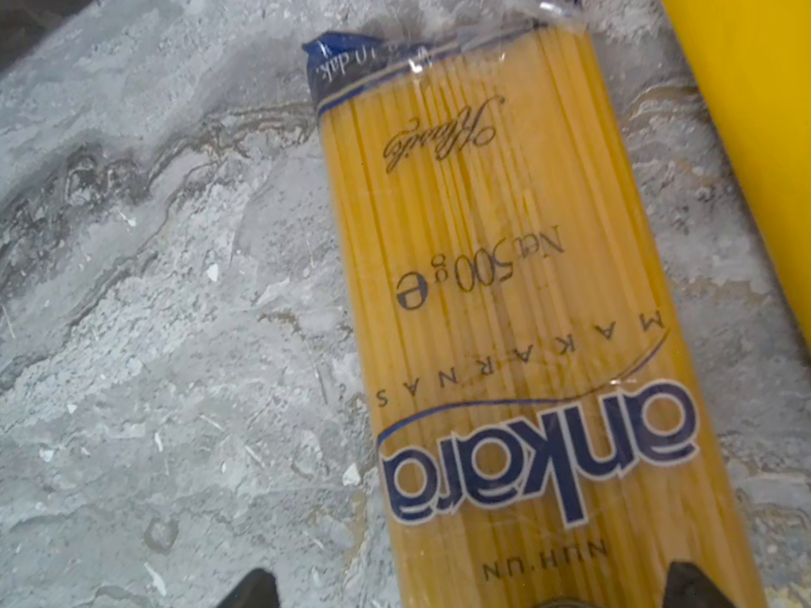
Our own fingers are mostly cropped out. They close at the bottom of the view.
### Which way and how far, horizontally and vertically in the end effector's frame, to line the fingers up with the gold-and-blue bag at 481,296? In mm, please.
The in-plane displacement from the gripper axis to the gold-and-blue bag at 481,296 amounts to 6 mm right and 30 mm up.

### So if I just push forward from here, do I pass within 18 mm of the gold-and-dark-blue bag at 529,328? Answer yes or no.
no

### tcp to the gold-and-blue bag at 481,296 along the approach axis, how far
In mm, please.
The forward offset of the gold-and-blue bag at 481,296 from the gripper's fingertips along the approach axis is 54 mm.

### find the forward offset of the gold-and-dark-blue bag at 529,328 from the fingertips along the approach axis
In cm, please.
The fingertips would come level with the gold-and-dark-blue bag at 529,328 after a forward move of 4.7 cm.

